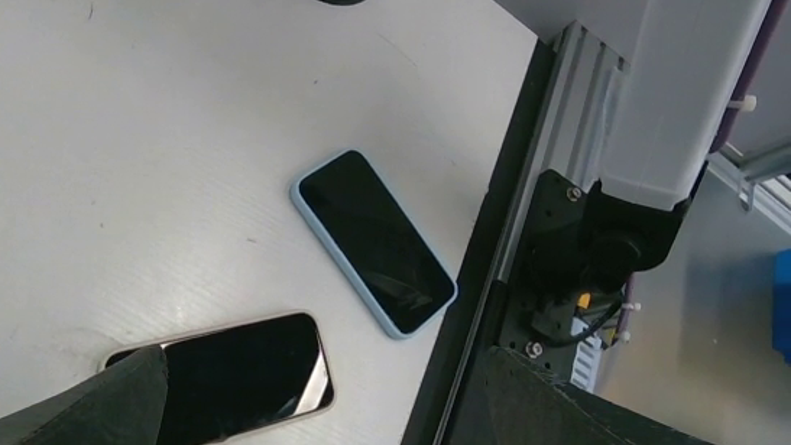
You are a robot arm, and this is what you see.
1. From the image, estimate how long the phone near [349, 207] really is. Give it in centimetres. Round it. Write numbers in words.
Fifteen centimetres
2. How far apart, point to point, are the light blue case near [301, 205] and the phone near [349, 207] (centimetres)? Round it. Write numbers in words.
Four centimetres
